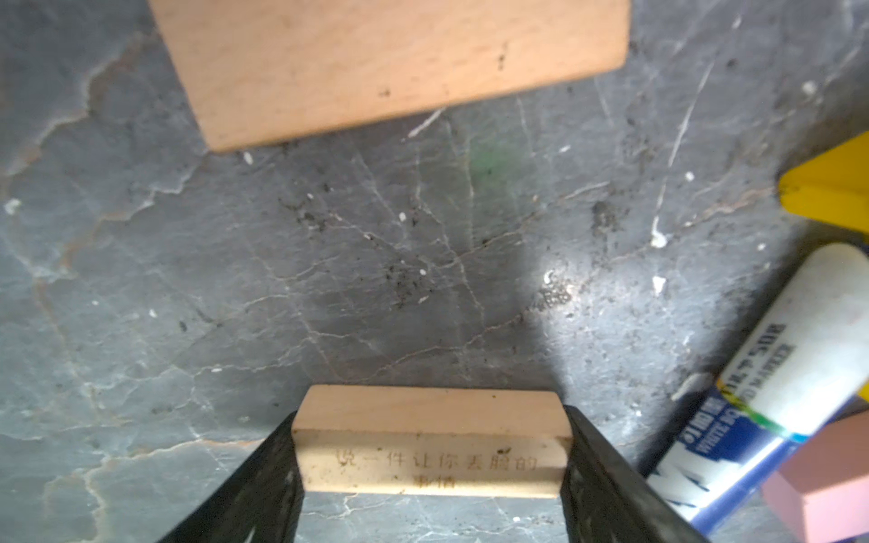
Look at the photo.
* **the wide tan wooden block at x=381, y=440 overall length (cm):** 7.4
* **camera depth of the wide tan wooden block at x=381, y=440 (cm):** 8.1
